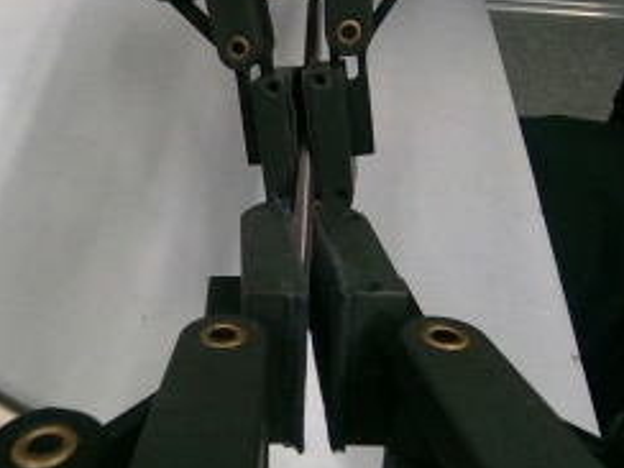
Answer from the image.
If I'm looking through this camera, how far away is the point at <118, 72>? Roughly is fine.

Approx. 21 cm

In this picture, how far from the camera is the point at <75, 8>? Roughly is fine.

Approx. 23 cm

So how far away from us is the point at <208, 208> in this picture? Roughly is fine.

Approx. 19 cm

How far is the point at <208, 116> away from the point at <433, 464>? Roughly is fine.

Approx. 16 cm

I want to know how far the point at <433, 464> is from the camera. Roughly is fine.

Approx. 7 cm

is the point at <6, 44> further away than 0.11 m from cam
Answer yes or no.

Yes

